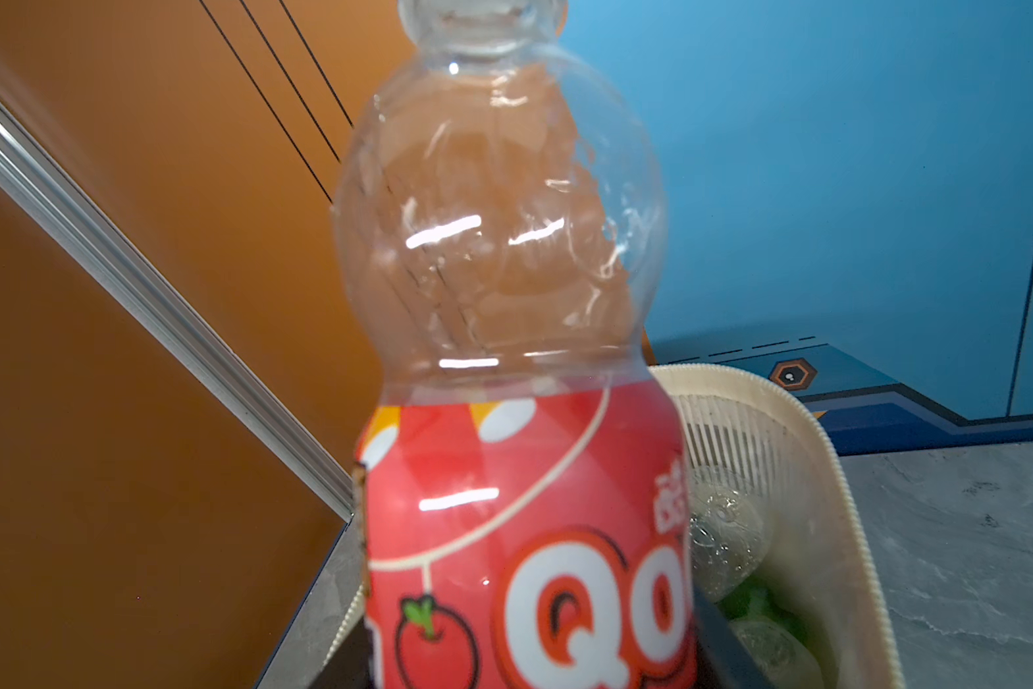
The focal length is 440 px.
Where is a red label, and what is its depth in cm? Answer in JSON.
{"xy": [529, 619], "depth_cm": 5.5}
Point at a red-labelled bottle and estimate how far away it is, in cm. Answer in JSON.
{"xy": [476, 635], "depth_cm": 5.5}
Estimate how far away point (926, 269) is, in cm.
38.7
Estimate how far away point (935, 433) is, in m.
0.478
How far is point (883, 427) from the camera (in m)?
0.493
